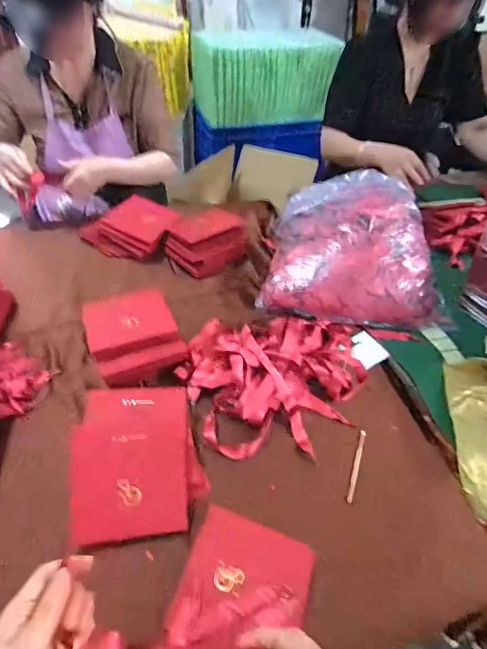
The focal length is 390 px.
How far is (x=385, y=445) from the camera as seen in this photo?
0.600 meters

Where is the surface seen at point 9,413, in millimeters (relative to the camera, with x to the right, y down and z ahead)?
(-355, 136, 573)

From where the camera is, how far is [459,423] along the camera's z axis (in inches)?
25.72

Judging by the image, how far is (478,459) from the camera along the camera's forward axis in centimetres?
61.1

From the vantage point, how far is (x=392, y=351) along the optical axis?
0.767 m

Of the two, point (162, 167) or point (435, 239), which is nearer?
point (435, 239)

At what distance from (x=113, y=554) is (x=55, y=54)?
3.639 ft

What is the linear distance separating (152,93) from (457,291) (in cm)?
92.7

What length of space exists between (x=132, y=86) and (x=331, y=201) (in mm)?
625

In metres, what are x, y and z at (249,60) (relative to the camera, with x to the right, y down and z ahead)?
(0.022, -1.204, 1.820)

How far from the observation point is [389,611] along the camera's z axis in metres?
0.486

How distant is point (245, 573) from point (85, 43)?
117.6 cm

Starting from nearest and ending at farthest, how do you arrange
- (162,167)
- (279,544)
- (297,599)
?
(297,599) → (279,544) → (162,167)

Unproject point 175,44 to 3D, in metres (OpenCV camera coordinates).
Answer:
(-0.332, -1.354, 1.902)

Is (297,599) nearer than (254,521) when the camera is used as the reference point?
Yes

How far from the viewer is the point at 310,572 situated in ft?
1.525

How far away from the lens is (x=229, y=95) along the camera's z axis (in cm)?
189.9

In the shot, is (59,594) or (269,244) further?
(269,244)

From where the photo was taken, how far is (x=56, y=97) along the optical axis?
0.994 m

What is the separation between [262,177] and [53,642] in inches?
71.01

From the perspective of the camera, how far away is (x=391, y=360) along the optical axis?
735mm

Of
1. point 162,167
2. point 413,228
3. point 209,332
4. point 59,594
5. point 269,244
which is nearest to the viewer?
point 59,594

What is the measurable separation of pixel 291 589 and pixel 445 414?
38.6 centimetres
